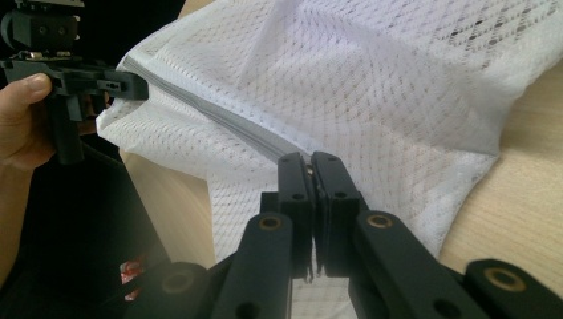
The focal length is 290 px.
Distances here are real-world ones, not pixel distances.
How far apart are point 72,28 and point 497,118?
27.8cm

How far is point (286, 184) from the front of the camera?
0.084 metres

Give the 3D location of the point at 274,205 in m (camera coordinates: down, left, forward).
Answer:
(0.014, 0.002, 0.085)

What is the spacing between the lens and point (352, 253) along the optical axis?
7.5cm

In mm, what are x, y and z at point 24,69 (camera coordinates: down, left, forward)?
(-59, 170, 190)

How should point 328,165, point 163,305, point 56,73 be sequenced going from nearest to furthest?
point 163,305
point 328,165
point 56,73

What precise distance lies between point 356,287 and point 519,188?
0.083 metres

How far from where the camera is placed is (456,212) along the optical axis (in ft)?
0.395

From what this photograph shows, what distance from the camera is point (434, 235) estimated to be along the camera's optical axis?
0.122 meters

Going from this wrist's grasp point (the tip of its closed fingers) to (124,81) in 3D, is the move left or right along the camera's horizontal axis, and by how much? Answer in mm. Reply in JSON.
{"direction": "left", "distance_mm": 114}

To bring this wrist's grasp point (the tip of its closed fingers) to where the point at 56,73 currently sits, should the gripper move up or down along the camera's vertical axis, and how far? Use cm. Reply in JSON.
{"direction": "up", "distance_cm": 6.2}

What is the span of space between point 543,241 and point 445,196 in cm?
3.4

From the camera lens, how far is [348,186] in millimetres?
79

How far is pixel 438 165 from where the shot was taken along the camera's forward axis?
131mm

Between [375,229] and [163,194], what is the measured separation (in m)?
0.302

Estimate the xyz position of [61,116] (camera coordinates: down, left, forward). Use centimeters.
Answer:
(-3.4, 17.4, 22.7)

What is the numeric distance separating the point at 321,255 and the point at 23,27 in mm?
246

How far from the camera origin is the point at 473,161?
0.399 ft

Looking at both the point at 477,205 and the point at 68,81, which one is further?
the point at 68,81

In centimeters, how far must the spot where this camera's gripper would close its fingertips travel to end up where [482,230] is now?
7.4

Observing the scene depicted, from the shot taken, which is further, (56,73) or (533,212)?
(56,73)

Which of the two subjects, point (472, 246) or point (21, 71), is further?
point (21, 71)

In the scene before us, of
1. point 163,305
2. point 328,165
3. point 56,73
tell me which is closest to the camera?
point 163,305

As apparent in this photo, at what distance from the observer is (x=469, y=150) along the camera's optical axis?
0.125m

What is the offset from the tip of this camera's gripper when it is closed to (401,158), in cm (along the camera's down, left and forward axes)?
(-0.7, -5.0, 2.9)

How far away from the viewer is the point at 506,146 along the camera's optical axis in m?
0.115

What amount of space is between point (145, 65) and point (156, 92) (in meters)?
0.018
